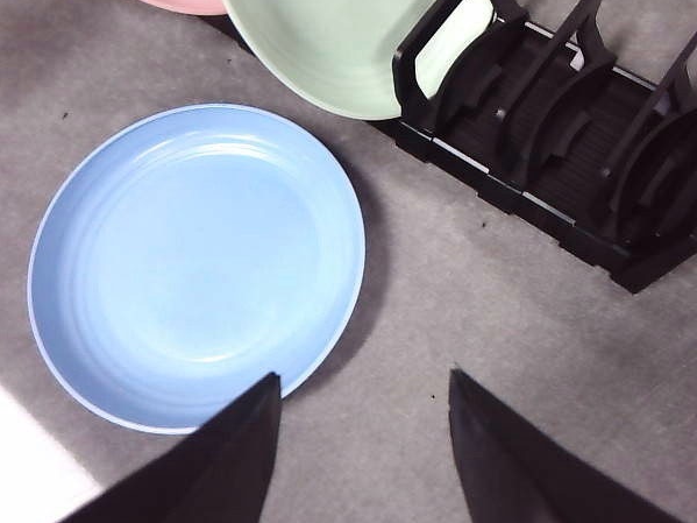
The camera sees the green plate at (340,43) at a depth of 12.2 inches.
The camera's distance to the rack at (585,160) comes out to 12.4 inches.
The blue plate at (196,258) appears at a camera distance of 12.9 inches.
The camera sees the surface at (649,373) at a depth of 11.2 inches.
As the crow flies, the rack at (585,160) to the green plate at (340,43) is 6.4 inches.
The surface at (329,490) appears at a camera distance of 11.2 inches.
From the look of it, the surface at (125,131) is 13.2 inches from the camera.
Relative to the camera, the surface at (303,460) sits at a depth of 11.4 inches.
